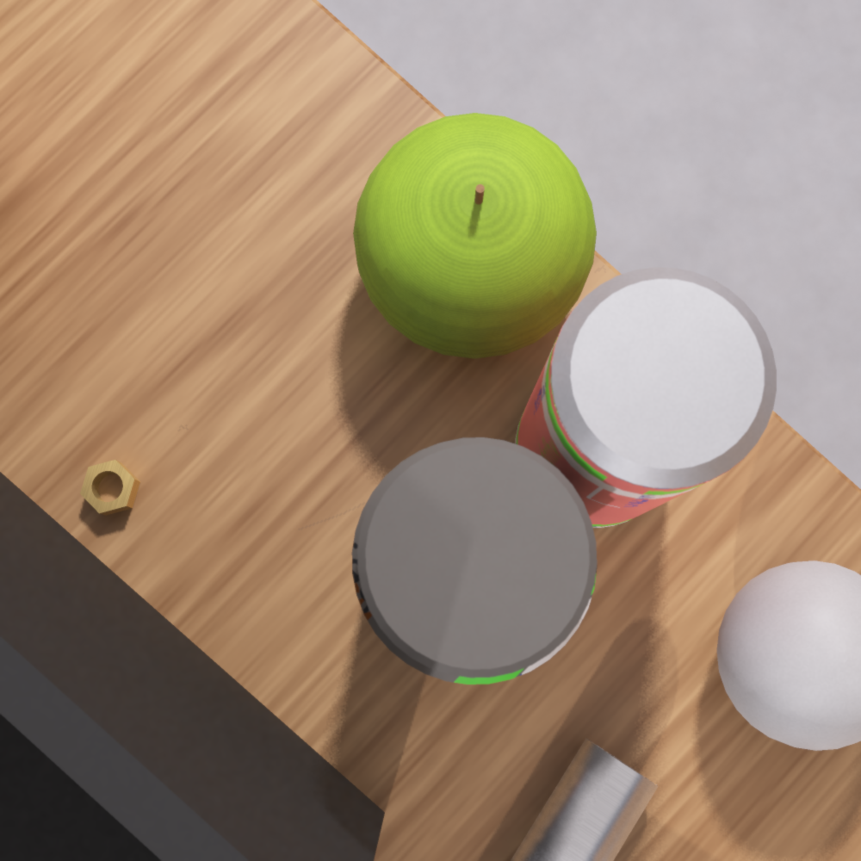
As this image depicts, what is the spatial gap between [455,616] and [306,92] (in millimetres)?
229

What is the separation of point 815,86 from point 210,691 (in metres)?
1.08

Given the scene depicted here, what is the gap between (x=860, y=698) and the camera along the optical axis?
1.155ft

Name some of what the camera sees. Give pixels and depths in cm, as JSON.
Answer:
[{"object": "nut", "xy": [96, 478], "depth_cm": 41.0}, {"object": "jar", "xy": [474, 560], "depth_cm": 28.6}]

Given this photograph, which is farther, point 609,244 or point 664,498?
point 609,244

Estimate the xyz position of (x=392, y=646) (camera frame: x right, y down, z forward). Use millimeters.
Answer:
(-9, 53, 302)

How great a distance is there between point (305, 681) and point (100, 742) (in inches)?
6.75

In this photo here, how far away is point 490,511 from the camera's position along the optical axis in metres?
0.29

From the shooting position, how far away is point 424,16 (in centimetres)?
125.0

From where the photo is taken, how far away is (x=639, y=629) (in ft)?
1.34

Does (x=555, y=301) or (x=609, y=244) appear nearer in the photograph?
(x=555, y=301)

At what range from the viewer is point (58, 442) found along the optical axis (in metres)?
0.42

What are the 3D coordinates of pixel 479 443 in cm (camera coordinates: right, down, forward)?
(1.1, 0.3, 29.0)

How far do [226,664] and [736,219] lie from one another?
0.94 metres

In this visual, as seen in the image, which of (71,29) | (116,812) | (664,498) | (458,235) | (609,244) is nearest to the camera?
(116,812)

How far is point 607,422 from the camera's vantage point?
0.28 metres

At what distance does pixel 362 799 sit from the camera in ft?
1.28

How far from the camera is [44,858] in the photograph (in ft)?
1.29
